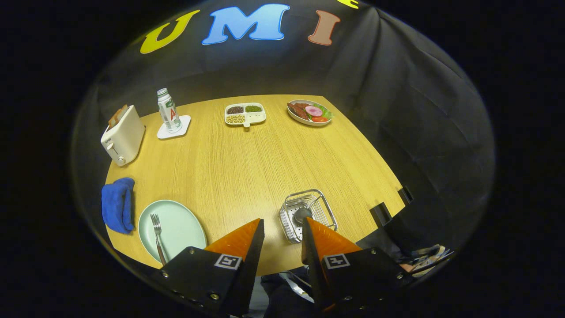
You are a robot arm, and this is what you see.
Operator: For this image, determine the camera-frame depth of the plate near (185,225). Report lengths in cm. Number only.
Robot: 22
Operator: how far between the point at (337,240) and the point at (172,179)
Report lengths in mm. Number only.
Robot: 407
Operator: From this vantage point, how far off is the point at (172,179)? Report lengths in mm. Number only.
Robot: 292
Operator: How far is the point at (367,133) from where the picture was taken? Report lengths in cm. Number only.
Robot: 76
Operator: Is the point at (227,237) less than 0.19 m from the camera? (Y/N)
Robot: Y
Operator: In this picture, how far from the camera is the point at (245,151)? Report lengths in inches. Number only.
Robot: 16
